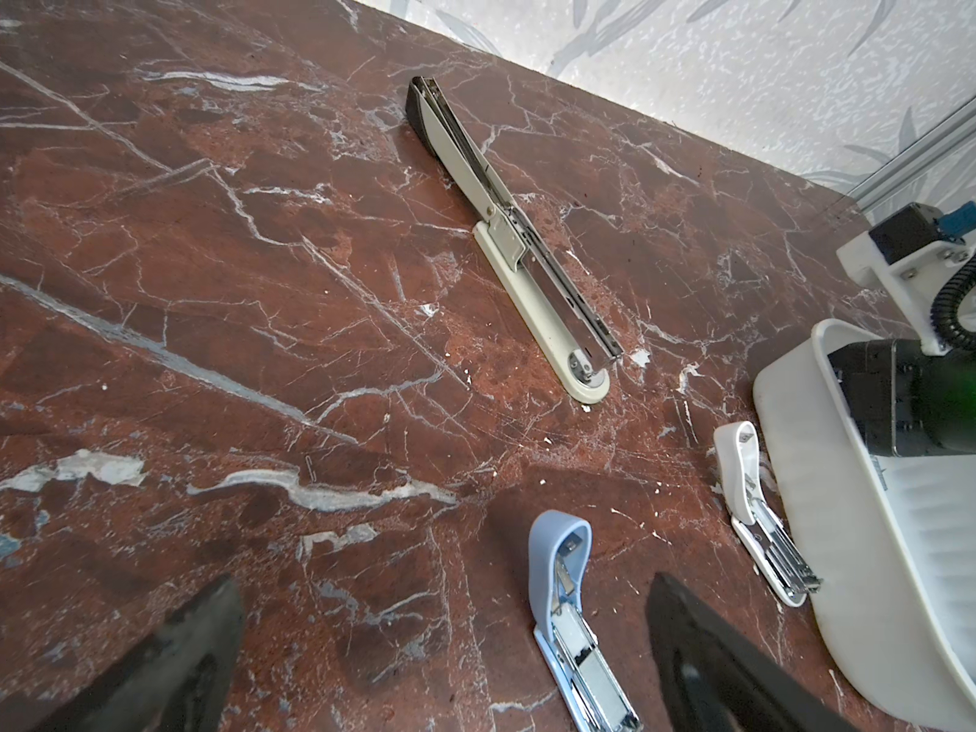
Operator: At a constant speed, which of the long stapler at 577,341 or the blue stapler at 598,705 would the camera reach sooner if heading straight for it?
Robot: the blue stapler
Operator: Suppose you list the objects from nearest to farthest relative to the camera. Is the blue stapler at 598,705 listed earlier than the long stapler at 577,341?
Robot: yes
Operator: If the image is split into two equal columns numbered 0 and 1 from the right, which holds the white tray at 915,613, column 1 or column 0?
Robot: column 0
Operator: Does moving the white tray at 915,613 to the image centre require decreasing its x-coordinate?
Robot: yes
